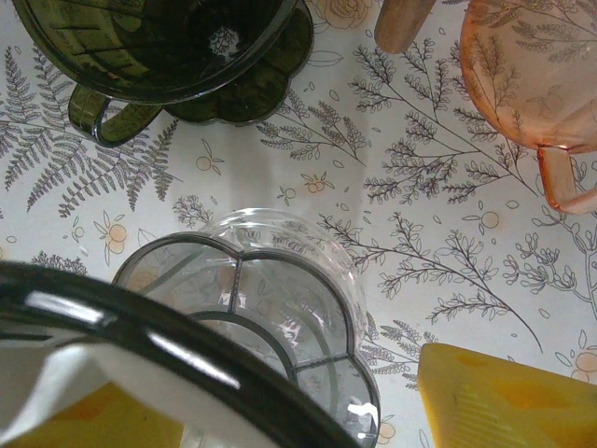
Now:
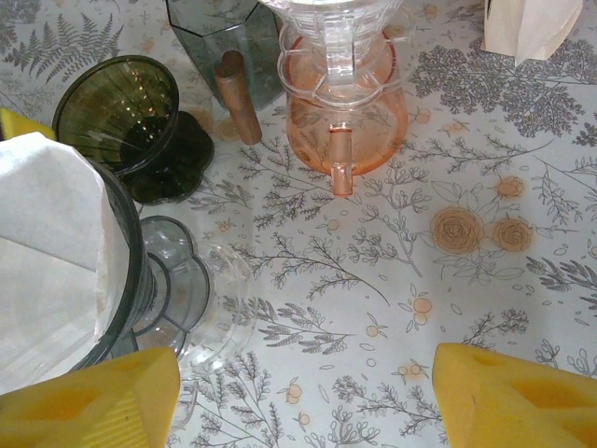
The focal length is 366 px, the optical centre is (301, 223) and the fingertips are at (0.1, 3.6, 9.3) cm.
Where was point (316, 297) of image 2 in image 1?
[441, 320]
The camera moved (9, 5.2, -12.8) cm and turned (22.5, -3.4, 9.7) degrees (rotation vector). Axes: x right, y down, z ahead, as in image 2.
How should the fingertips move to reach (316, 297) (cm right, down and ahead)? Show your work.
In image 1: (441, 320)
Lens distortion: small
Corrected for the turn = (441, 320) rotated by (-22.5, 3.4, -9.7) degrees = (530, 471)
Parallax in x = 530 − 316 = 214 px
Pixels from centre = 530 − 301 = 229 px
Depth = (focal length × move right − pixels from centre × move ahead) / parallax = (366 × 9 − 229 × (-12.8)) / 214 = (3294 − (-2931.2)) / 214 = 6225.2 / 214 = 29.1 cm
Right of the camera = (x − centre x) × depth / focal length = (316 − 301) × 29.1 / 366 = 1.2 cm
Down from the camera = (y − centre y) × depth / focal length = (297 − 223) × 29.1 / 366 = 5.9 cm
From the fingertips = (right, down, depth) − fingertips = (1.2, 5.9, 29.1) − (0.1, 3.6, 9.3) = (1.1, 2.3, 19.8) cm
Is that point where the fingertips would close? no
